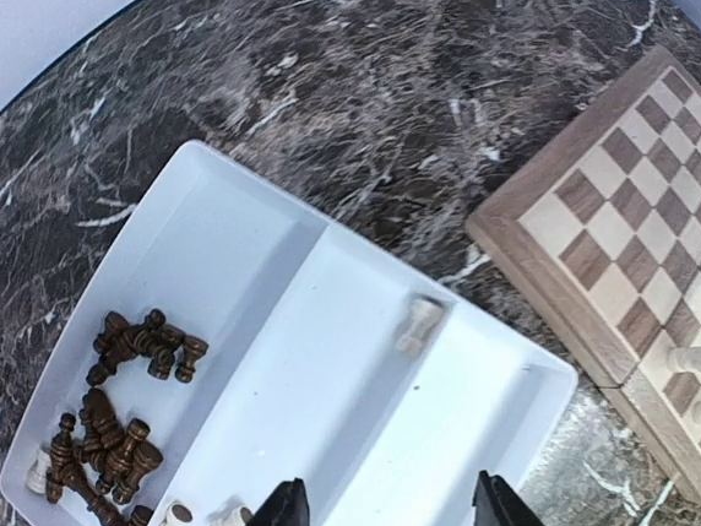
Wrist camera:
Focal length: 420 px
Question: How far forward, along the gripper's axis, is the board located at [639, 231] from the tips of the jaws, in centimetres?
Answer: 17.9

Question: what in-plane offset gets the end effector aligned with the board located at [639, 231] in the wrist cam view
(Unit: centimetres) Use signs: + is right and up.
Answer: +17.2, +1.3

Question: How far does the arm still need to advance before the fingertips are even with the white divided tray located at [303, 390], in centimetres?
Answer: 12.4

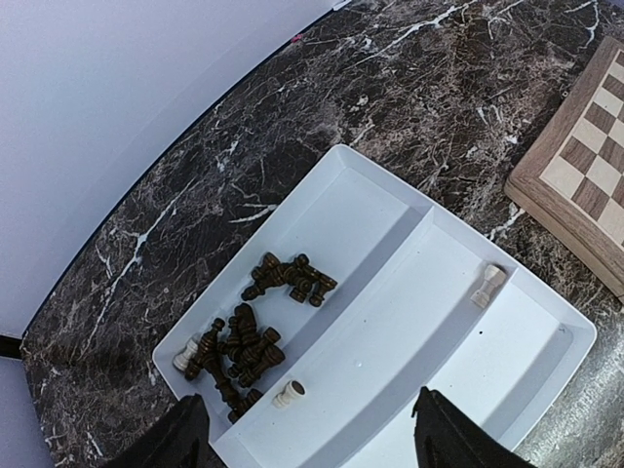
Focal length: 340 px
Question: How far forward, along the gripper's axis, is the white divided tray located at [400, 327] from the tips of the jaws, in centimetres?
Answer: 13.7

